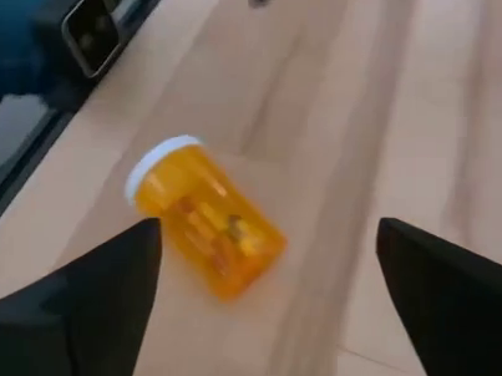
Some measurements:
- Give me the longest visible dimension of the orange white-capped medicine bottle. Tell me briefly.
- Best guess, 7.4 cm.
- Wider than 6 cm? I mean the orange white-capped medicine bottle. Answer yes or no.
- No
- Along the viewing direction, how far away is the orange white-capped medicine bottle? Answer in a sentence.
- The depth is 17.9 cm.
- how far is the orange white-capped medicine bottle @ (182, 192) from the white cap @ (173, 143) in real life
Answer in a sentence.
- It's about 2.2 cm.
